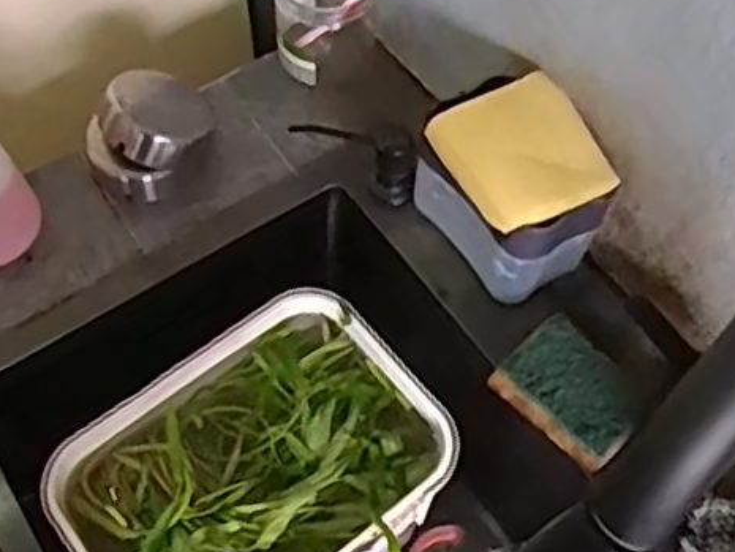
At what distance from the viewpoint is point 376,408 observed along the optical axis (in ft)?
2.447

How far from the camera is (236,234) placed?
0.779 m

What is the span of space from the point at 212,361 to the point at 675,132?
37.8cm

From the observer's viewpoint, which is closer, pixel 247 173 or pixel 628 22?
pixel 628 22

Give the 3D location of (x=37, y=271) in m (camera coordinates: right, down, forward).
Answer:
(-0.272, -0.004, 0.752)

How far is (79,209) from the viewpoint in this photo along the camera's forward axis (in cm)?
79.1

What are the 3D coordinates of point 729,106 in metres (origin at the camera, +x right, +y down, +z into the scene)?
(0.211, -0.100, 0.562)

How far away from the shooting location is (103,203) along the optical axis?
79.0cm

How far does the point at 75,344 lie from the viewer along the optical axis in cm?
76.3

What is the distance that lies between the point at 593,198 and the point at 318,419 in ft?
0.868

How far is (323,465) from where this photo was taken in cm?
70.2

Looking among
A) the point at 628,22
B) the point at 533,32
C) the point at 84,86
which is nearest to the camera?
the point at 628,22

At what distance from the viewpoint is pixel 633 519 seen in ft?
1.096

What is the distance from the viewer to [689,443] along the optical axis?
319mm

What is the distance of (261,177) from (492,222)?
0.241 metres

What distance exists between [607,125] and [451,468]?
272 mm

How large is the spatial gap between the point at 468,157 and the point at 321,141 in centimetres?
20.6

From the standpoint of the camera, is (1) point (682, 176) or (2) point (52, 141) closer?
(1) point (682, 176)

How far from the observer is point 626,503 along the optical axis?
0.335 m

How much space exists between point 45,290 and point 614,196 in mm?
447

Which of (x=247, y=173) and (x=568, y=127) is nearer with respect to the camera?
(x=568, y=127)

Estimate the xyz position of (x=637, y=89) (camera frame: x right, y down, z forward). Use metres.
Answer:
(0.176, -0.123, 0.623)

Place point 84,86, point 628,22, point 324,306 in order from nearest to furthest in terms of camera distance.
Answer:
point 628,22, point 324,306, point 84,86
